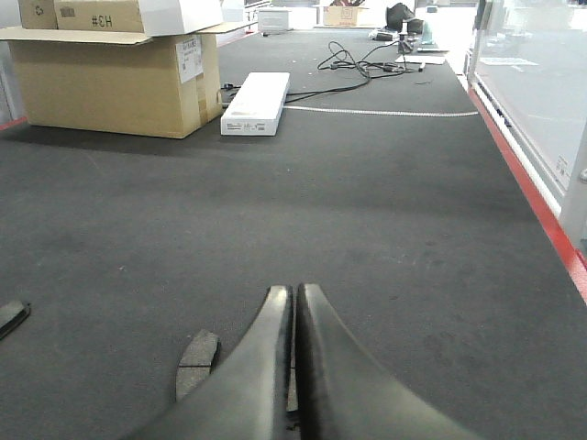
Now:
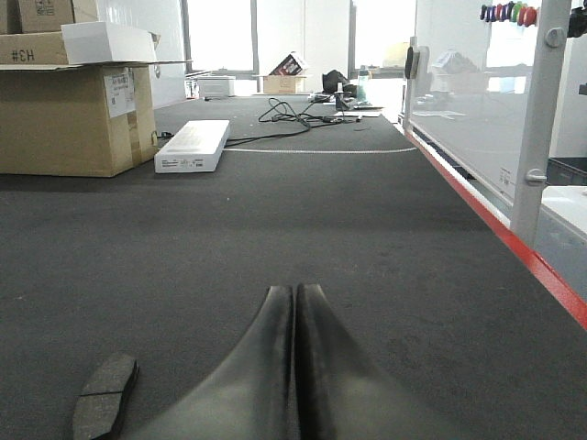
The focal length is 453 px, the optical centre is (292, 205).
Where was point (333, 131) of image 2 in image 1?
[393, 84]
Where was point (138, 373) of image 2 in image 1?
[220, 348]
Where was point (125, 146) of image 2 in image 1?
[194, 108]
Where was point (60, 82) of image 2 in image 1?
[137, 49]
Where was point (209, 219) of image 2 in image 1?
[271, 193]
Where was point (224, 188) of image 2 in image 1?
[284, 156]
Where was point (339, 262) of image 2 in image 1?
[388, 250]
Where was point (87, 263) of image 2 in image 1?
[170, 236]
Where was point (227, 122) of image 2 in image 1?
[287, 76]
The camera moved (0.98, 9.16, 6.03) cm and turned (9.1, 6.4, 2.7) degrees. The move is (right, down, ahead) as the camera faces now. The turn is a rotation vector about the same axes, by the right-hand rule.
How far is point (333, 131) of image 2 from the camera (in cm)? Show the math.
Match in image 1: (393, 84)
Lens distortion: small
Corrected for the turn = (393, 84) rotated by (-9.1, -6.4, -2.7) degrees = (335, 157)
Disparity in y = 157 − 131 = 26 px
Pixels from centre = 157 − 205 = -48 px
Depth = (focal length × move down − pixels from centre × move ahead) ÷ disparity = (453 × 9.16 − (-48) × 6.03) ÷ 26 = (4149.48 − (-289.44)) ÷ 26 = 4438.92 ÷ 26 = 170.7 cm
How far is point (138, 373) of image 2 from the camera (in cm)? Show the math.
Match in image 1: (220, 348)
Lens distortion: small
Corrected for the turn = (220, 348) rotated by (-9.1, -6.4, -2.7) degrees = (169, 442)
Disparity in y = 442 − 373 = 69 px
Pixels from centre = 442 − 205 = 237 px
Depth = (focal length × move down − pixels from centre × move ahead) ÷ disparity = (453 × 9.16 − 237 × 6.03) ÷ 69 = (4149.48 − 1429.11) ÷ 69 = 2720.37 ÷ 69 = 39.4 cm
